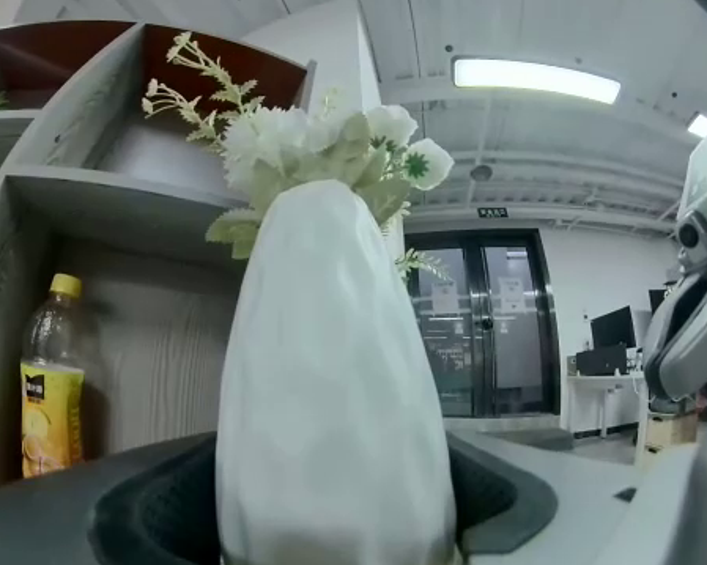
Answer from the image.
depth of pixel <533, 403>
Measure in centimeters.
about 229.2 centimeters
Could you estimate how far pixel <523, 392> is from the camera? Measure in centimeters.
about 236.7 centimeters
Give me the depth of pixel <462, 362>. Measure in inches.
about 104.5 inches
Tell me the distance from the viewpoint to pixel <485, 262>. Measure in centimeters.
about 298.0 centimeters
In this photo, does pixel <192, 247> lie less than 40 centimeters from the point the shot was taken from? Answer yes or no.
yes
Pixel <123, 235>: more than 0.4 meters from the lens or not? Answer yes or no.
no
